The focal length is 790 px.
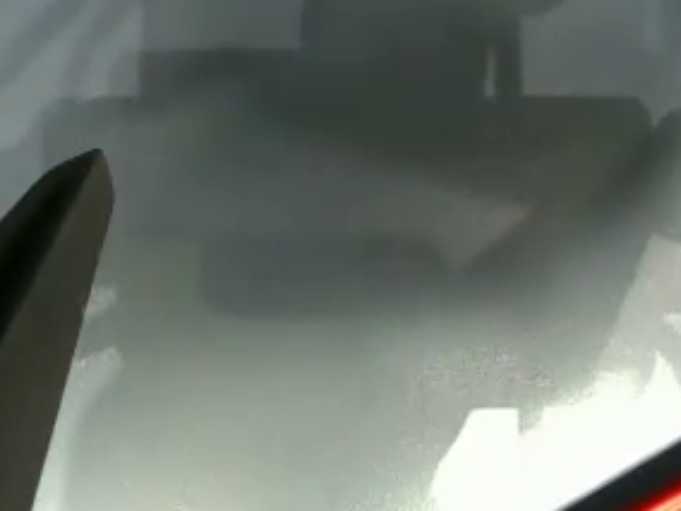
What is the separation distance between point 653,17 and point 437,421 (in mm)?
79

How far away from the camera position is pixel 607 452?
0.142 metres

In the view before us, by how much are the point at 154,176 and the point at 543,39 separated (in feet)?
0.229

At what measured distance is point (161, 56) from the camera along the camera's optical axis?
0.430ft

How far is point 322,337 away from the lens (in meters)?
0.138

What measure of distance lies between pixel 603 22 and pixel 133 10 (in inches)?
3.10

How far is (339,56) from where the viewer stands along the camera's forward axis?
0.427ft

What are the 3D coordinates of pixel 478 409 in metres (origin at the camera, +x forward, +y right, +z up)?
(0.140, 0.024, -0.027)

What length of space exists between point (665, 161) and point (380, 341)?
58 mm

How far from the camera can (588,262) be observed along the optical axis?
0.441 ft

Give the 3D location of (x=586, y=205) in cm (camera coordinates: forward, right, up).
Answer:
(13.3, 4.2, 0.8)

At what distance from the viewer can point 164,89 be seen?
0.132m

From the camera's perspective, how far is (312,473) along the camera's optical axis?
0.465 feet

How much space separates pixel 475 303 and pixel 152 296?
0.056 m

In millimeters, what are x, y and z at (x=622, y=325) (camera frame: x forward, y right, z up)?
(136, 49, -12)

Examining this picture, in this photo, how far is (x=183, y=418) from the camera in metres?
0.141

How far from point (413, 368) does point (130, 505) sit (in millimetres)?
57

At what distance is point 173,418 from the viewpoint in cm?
14.1
